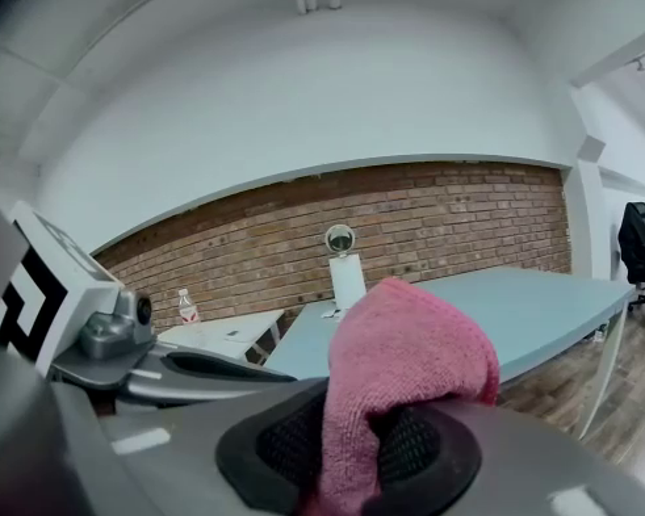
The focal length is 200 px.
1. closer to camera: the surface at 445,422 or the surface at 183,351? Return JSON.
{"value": "surface at 445,422"}
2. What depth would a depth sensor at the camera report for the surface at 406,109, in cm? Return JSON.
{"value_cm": 88.5}
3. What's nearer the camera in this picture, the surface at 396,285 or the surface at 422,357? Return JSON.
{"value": "surface at 422,357"}
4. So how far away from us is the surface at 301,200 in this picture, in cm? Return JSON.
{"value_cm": 107.8}
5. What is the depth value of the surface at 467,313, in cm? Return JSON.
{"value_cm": 46.5}
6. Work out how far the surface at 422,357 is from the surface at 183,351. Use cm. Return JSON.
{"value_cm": 15.4}
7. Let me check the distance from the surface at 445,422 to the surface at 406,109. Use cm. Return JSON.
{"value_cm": 126.5}
